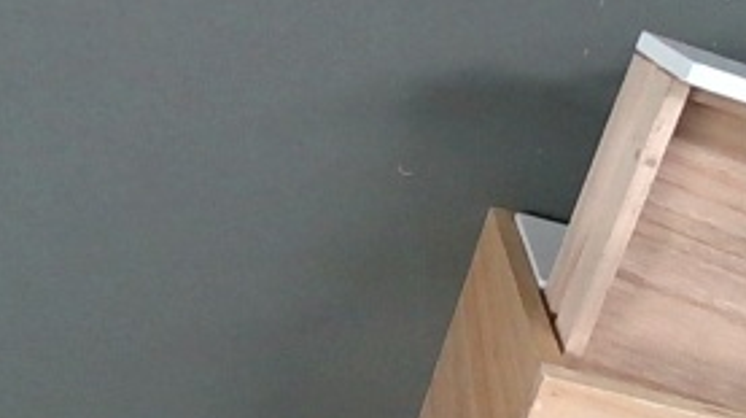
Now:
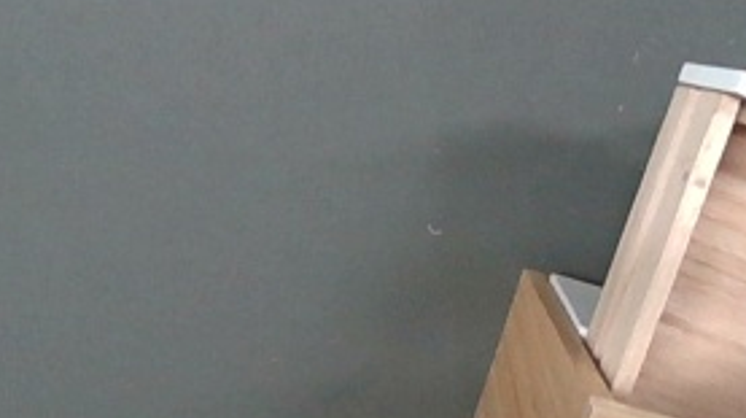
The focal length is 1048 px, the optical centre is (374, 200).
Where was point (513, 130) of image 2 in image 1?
[480, 74]
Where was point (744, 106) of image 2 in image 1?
[694, 91]
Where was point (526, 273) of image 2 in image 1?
[492, 212]
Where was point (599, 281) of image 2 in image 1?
[562, 225]
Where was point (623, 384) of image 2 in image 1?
[575, 346]
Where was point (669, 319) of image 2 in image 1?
[623, 275]
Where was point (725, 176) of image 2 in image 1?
[680, 142]
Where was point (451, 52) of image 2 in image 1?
out of view
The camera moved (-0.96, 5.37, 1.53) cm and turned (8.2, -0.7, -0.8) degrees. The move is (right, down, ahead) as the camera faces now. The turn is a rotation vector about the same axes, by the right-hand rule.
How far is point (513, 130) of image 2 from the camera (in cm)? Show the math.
Same point in image 1: (480, 74)
Lens distortion: small
Without the rotation = (480, 74) rotated by (-8.2, 0.7, 0.8) degrees = (493, 226)
Shift in y = 226 - 130 = 96 px
Pixels from centre = 226 - 200 = 26 px
Depth = (focal length * move down - pixels from centre * move ahead) / shift = (1048 * 5.37 - 26 * 1.53) / 96 = (5627.76 - 39.78) / 96 = 5587.98 / 96 = 58.2 cm
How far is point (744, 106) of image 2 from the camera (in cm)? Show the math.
Same point in image 1: (694, 91)
Lens distortion: small
Without the rotation = (694, 91) rotated by (-8.2, 0.7, 0.8) degrees = (707, 246)
Shift in y = 246 - 106 = 140 px
Pixels from centre = 246 - 200 = 46 px
Depth = (focal length * move down - pixels from centre * move ahead) / shift = (1048 * 5.37 - 46 * 1.53) / 140 = (5627.76 - 70.38) / 140 = 5557.38 / 140 = 39.7 cm
